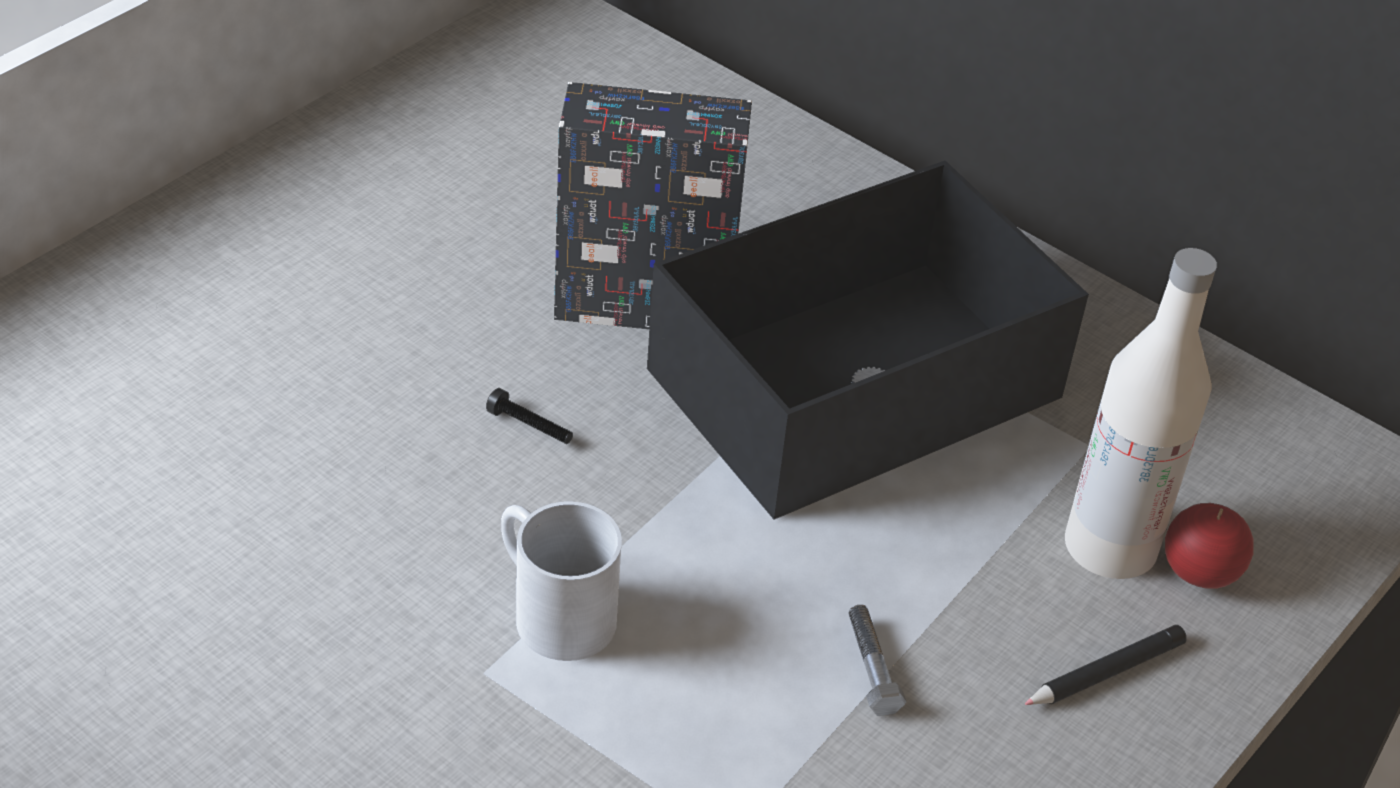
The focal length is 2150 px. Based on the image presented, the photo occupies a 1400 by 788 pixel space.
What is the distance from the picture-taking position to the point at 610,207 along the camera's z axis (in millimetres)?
1796

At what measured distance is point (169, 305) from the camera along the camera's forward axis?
1.87m

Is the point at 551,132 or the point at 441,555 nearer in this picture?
the point at 441,555

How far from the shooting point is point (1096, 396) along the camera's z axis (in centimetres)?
186.6

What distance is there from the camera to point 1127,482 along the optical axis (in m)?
1.64

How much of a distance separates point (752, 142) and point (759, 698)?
0.68m

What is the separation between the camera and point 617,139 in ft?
5.73

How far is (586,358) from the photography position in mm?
1857

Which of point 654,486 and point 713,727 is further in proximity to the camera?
point 654,486

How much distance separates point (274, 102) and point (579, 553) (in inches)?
25.60

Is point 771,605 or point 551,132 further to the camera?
point 551,132

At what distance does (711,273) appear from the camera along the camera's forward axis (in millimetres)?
1810

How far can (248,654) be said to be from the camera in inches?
63.12

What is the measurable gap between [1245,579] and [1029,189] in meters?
0.55

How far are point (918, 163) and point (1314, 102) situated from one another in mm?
470

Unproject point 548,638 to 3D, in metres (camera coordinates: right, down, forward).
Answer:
(-0.113, 0.182, 1.603)

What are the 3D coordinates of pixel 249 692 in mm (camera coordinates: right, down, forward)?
(-331, 219, 1578)

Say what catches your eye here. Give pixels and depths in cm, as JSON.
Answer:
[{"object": "mug", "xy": [558, 601], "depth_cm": 157.1}]
